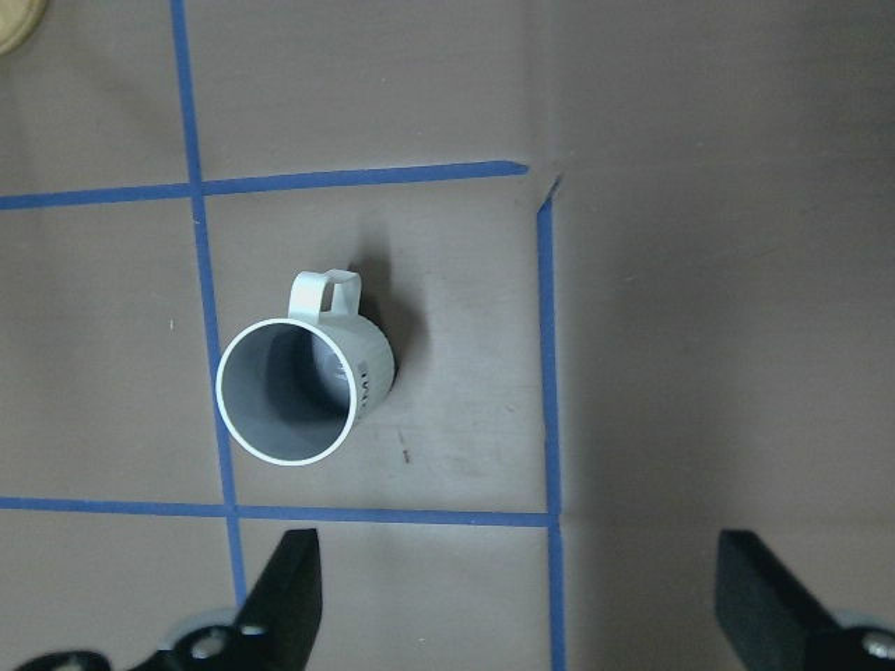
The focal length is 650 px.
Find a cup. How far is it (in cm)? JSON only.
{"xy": [299, 376], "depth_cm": 45.9}
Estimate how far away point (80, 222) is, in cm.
47.3
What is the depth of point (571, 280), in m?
0.420
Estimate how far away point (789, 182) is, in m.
0.389
